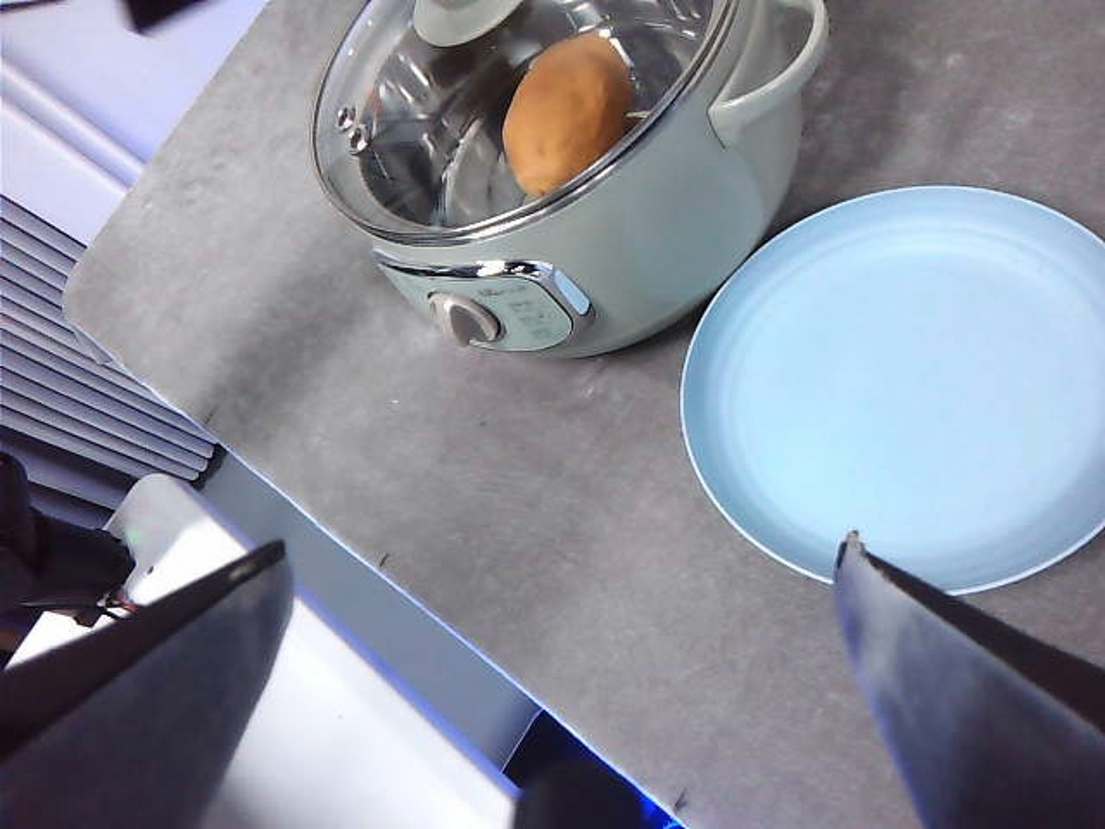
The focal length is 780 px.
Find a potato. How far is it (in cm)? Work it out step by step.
Location: (565, 116)
Endpoints: (506, 153), (625, 64)
Span in the image = sqrt((625 - 506)^2 + (153 - 64)^2) = 149 px
True span ≈ 8.1 cm
Depth = focal length * true span / span in the image = 780 * 8.1 / 149 = 42.4 cm
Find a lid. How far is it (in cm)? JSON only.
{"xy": [411, 164], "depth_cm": 46.1}
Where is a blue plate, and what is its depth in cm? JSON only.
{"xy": [895, 370], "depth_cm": 37.4}
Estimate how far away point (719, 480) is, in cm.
37.9
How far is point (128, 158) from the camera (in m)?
1.382
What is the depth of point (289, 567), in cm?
13.0
